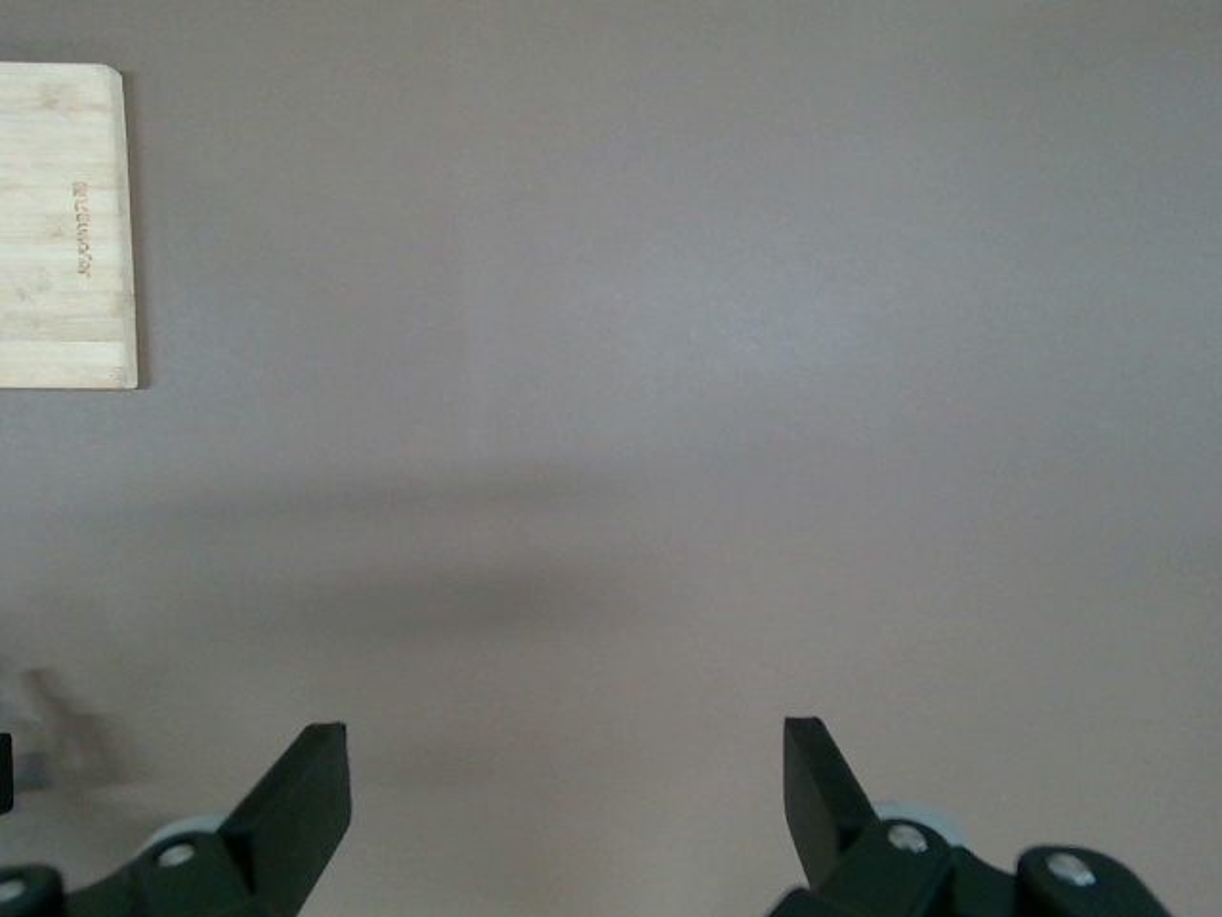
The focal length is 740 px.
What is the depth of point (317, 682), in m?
0.607
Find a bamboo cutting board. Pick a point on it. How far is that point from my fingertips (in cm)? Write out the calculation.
Where the fingertips would meet: pixel (567, 730), depth ≈ 16.4 cm
Bamboo cutting board: pixel (65, 220), depth ≈ 55.6 cm
Forward = object depth - fingertip depth = 55.6 - 16.4 = 39.2 cm
Right of the fingertips ≈ -40.7 cm
Down from the fingertips ≈ -24.3 cm
Total distance = √(forward² + right² + down²) = √(39.2² + (-40.7)² + (-24.3)²) = 61.5 cm
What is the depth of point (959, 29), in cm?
55.5
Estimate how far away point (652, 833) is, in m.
0.618
